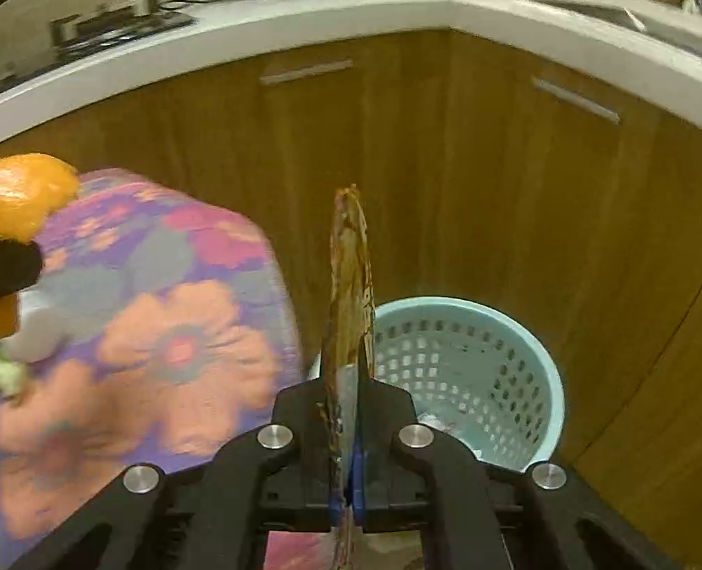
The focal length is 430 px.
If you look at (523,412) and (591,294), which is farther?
(591,294)

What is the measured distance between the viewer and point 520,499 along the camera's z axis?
0.07m

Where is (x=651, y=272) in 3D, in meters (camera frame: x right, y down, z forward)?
(0.384, -0.008, 0.449)

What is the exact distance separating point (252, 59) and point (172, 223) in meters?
0.32

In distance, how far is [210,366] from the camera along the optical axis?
21.6 cm

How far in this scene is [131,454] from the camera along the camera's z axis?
0.583 feet

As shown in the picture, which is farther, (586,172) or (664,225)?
(586,172)

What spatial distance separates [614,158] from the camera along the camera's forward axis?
1.443 ft

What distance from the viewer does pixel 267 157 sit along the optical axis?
2.027 feet

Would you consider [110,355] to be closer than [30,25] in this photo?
Yes

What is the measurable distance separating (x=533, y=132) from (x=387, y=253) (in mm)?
409

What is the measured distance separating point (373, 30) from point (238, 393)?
55.6 centimetres

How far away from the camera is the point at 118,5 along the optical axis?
58.6cm

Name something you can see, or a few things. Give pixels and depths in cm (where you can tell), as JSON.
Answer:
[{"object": "thin flat brown wrapper", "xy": [347, 278]}, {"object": "white counter", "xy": [276, 29], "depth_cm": 48.6}, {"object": "light blue perforated trash basket", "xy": [470, 361], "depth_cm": 55.4}]

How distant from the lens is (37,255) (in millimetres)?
123

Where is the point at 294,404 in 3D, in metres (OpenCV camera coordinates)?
(-0.013, 0.028, 0.095)

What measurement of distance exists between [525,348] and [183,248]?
1.251 ft

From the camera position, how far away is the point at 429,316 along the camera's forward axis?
53.3 centimetres
